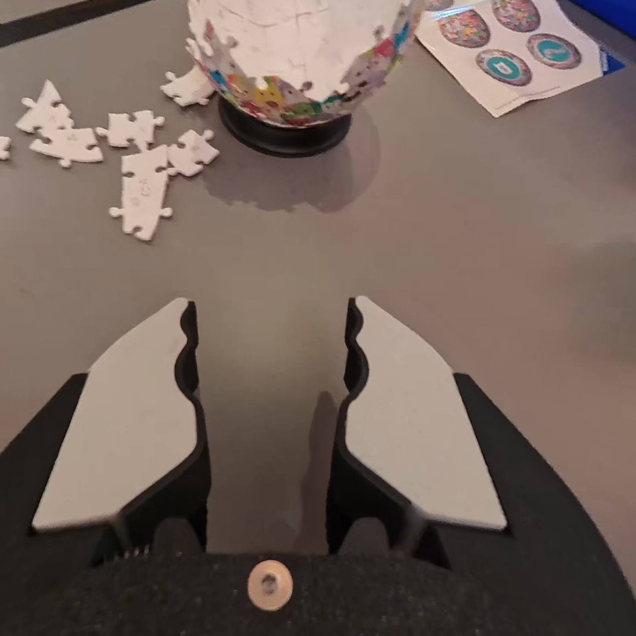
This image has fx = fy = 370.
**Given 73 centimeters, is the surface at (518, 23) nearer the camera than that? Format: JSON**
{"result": true}

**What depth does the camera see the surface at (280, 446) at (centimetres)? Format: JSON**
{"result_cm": 17.0}

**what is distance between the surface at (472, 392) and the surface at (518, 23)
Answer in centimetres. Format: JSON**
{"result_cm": 39.5}

